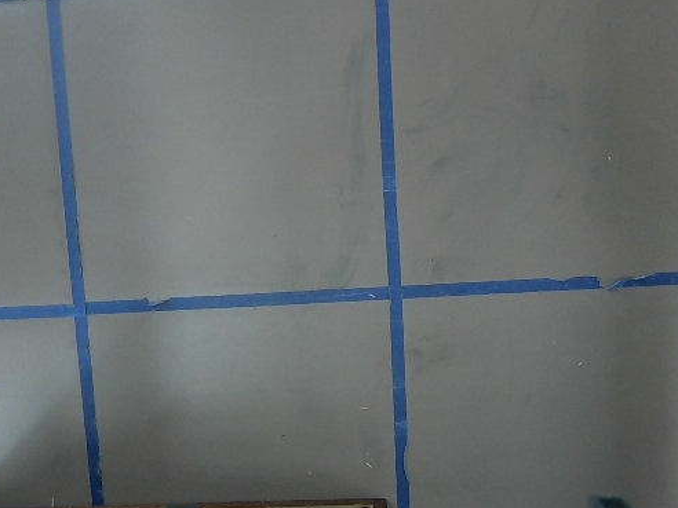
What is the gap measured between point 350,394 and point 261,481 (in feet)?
0.330

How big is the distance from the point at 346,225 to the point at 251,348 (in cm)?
12.1

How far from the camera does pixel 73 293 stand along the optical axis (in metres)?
0.494

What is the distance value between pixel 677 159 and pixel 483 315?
182mm

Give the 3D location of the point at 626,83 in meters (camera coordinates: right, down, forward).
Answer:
(0.208, -0.124, 0.469)

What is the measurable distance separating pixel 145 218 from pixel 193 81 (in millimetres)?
108

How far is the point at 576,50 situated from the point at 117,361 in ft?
1.364

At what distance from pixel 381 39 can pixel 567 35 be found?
0.134 meters

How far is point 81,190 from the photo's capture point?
48.8 cm

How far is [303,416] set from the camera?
0.495 metres

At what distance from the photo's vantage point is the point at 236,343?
0.492 meters

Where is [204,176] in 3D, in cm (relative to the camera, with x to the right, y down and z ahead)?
(-10.1, -5.8, 48.5)

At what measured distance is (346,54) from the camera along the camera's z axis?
1.558ft

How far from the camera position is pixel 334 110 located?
0.478 m

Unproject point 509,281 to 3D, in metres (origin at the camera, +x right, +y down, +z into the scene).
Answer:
(0.128, 0.021, 0.483)

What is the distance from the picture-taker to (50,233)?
0.491 metres

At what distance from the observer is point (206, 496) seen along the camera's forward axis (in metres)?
0.502

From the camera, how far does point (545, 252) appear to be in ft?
1.576
